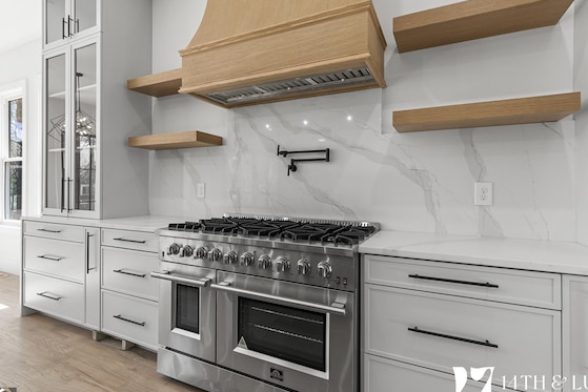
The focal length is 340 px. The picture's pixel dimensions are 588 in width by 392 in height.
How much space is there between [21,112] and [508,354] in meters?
5.65

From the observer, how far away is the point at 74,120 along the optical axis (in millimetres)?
2743

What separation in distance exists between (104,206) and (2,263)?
3.07 metres

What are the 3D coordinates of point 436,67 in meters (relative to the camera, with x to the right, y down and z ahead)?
(0.83, -0.75, 1.96)

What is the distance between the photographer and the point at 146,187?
3039 mm

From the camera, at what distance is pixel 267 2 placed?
1883 mm

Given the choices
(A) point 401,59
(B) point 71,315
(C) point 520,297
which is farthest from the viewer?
(B) point 71,315

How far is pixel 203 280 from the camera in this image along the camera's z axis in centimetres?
186

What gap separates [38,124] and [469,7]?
4.56m

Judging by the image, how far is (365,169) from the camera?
2154 millimetres

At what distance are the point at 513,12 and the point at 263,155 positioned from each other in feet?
5.43

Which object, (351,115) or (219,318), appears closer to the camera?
(219,318)

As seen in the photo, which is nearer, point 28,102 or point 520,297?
point 520,297

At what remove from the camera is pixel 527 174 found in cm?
180

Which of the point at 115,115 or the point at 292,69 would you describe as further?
the point at 115,115

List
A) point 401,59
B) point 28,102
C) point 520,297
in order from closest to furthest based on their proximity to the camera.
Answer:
1. point 520,297
2. point 401,59
3. point 28,102

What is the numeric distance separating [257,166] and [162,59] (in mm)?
1406

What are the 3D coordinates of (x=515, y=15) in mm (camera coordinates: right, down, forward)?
(1067, -872, 1616)

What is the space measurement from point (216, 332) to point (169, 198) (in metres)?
1.48

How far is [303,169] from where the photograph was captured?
2.35 m

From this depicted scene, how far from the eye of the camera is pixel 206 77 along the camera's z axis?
2.02m

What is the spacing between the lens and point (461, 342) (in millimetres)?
1385

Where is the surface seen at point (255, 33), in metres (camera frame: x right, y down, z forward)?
(-0.22, -0.92, 1.85)
